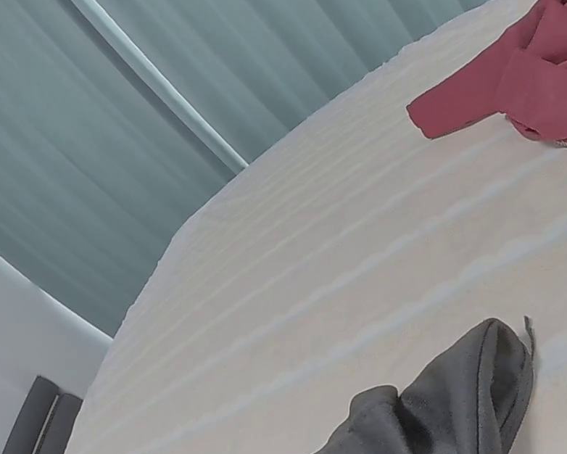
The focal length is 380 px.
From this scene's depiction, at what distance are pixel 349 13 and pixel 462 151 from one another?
1.220m

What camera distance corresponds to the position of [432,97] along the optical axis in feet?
1.198

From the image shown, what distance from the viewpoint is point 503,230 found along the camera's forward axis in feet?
0.684

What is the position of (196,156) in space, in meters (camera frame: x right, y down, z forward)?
(-0.381, -0.305, 1.750)

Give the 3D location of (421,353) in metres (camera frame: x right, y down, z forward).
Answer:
(0.073, 0.069, 0.190)

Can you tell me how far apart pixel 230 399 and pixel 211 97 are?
1450 mm

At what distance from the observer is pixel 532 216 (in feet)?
0.648

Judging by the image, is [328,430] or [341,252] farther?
[341,252]

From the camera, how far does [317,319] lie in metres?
0.305

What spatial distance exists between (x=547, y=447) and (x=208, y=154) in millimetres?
1732

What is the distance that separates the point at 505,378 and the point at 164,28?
168.2 centimetres

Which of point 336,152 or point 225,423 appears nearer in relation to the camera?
point 225,423

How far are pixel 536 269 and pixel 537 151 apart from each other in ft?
0.406

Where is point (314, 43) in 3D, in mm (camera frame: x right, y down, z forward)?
(75, -678, 1410)

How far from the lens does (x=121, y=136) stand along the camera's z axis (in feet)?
5.765

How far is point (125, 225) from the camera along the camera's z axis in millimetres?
2020

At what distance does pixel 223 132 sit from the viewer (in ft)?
5.470

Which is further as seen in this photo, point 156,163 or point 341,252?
point 156,163

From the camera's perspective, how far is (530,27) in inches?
10.96

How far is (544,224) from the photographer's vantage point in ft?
0.606

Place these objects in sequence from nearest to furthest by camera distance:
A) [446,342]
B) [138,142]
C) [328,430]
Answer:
1. [446,342]
2. [328,430]
3. [138,142]

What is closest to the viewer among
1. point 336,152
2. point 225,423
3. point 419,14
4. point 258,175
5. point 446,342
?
point 446,342

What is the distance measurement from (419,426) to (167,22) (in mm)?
1671
